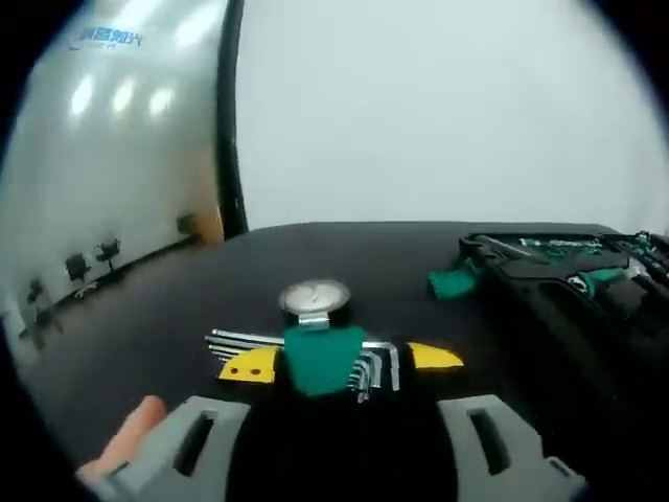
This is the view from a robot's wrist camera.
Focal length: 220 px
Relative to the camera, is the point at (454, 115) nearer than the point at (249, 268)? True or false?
False.
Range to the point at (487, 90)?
34.1cm.
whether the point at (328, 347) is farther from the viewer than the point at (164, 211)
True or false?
False.
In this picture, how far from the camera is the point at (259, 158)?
52.5cm.
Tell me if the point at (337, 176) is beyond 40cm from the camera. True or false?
True.
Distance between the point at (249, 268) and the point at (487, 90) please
64.1cm.
